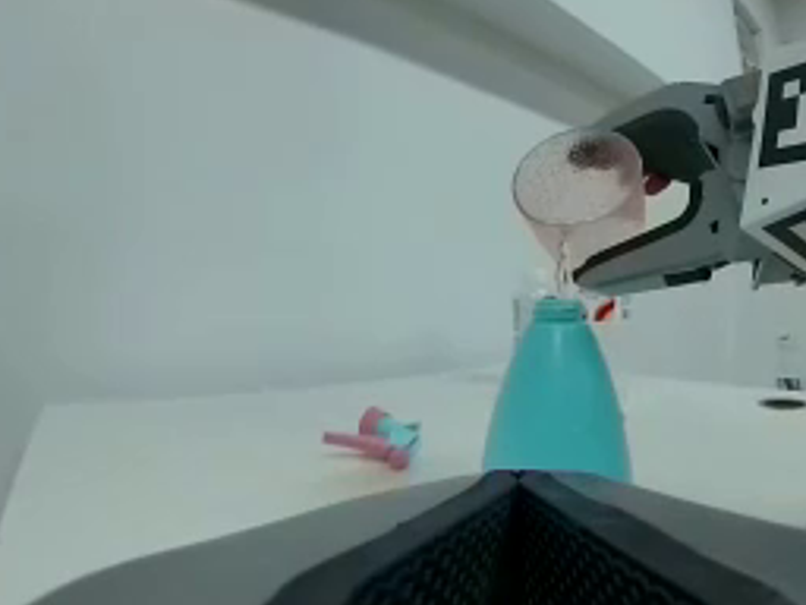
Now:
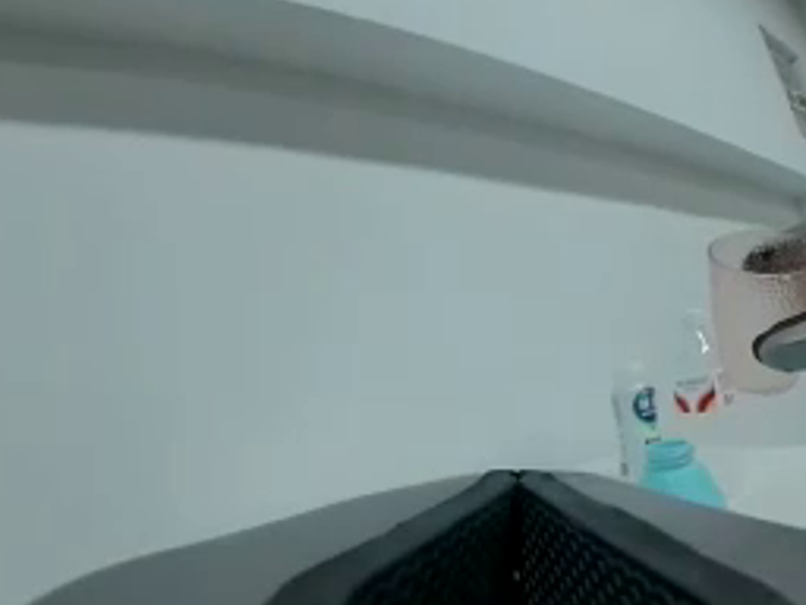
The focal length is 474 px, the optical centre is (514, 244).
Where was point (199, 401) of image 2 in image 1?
[89, 243]
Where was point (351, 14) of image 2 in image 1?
out of view
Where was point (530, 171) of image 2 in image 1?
[472, 70]
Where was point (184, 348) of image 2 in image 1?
[80, 184]
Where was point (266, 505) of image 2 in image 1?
[145, 362]
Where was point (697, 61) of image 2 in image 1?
[662, 3]
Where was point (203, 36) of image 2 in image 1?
out of view
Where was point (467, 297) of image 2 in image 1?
[385, 181]
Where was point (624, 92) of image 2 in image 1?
[583, 12]
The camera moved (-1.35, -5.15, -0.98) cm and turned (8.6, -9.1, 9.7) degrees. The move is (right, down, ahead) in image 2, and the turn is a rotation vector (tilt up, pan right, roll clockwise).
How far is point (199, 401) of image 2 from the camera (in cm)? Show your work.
Same point in image 1: (89, 243)
Lens distortion: too large to triangulate
Depth: about 54.4 cm
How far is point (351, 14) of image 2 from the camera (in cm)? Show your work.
Same point in image 1: out of view, so can't triangulate
Depth: about 66.2 cm
